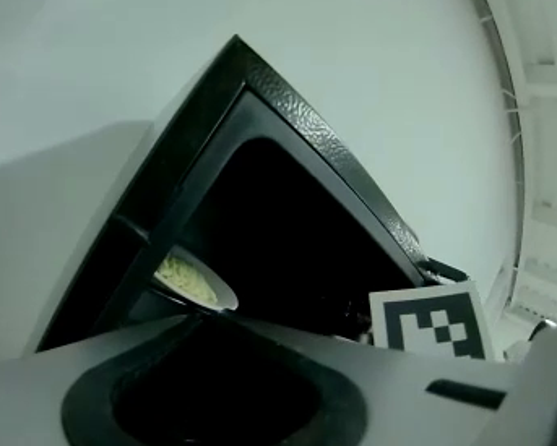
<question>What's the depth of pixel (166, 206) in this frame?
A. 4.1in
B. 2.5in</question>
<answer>A.</answer>
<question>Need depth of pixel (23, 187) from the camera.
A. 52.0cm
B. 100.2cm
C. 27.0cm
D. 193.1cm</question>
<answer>C.</answer>
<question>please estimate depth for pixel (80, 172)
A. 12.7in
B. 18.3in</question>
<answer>A.</answer>
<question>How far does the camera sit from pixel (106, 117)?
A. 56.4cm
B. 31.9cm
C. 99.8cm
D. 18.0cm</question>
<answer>B.</answer>
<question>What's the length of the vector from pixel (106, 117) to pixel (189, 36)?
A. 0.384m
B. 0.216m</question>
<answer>B.</answer>
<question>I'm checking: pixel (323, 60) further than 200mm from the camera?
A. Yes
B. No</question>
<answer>A.</answer>
